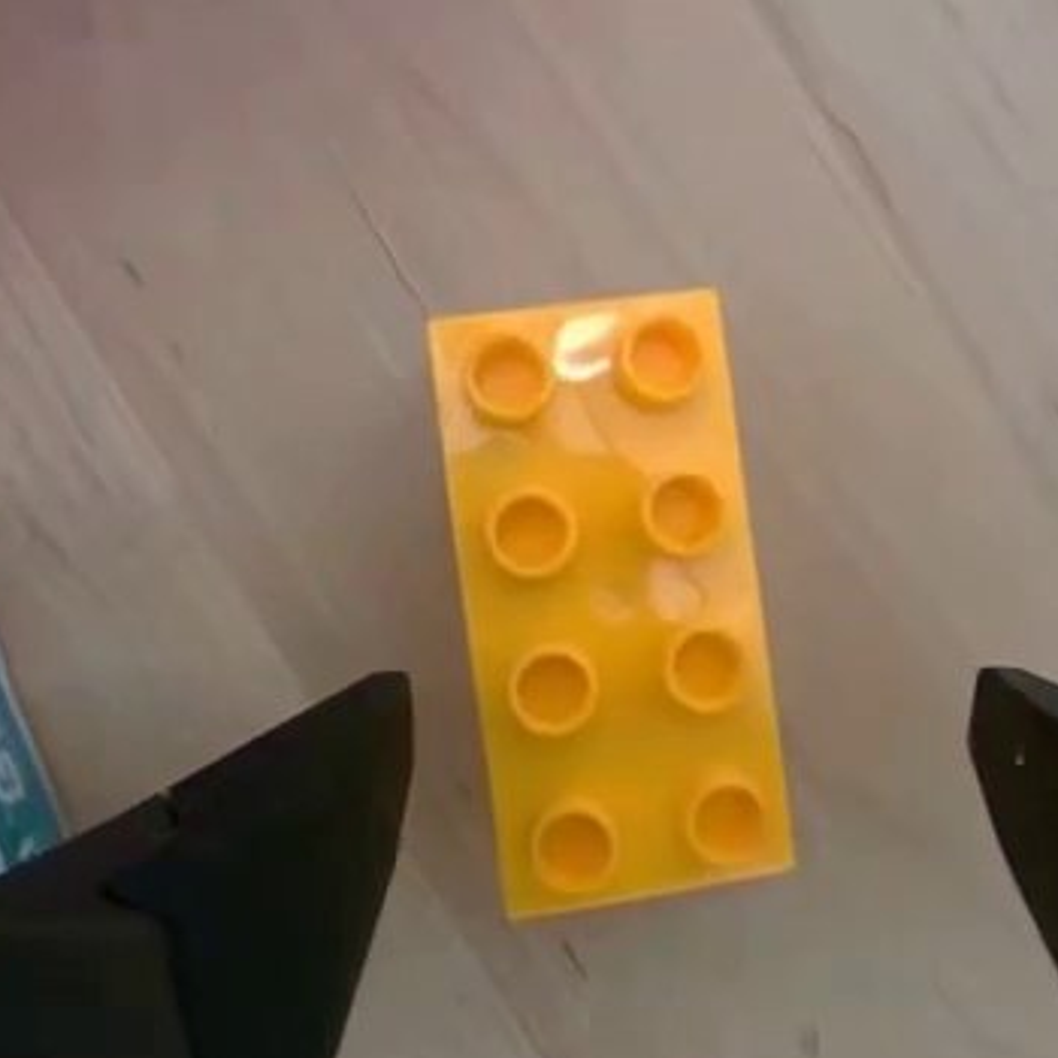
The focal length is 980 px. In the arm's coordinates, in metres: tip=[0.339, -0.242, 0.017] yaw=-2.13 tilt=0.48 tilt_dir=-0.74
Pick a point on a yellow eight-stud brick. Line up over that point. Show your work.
Yellow eight-stud brick: at (606, 597)
Going straight down, the gripper lands at: (688, 707)
Offset right in the picture ≈ -0.010 m
Offset up in the picture ≈ 0.013 m
Picture right, in the arm's axes = (cos(yaw), sin(yaw)) = (cos(-2.13), sin(-2.13)) = (-0.531, -0.848)
Picture up, in the arm's axes = (-sin(yaw), cos(yaw)) = (0.848, -0.531)
Move = offset right × picture right + offset up × picture up = -0.010 × (-0.531, -0.848) + 0.013 × (0.848, -0.531) = (0.016, 0.002) m
New position = tip + move = (0.339, -0.242) + (0.016, 0.002) = (0.355, -0.240) m
Distance to move = √(0.016² + 0.002²) = 0.016 m
Already lined up (within 0.02 m)? 0.016 < 0.02, so yes
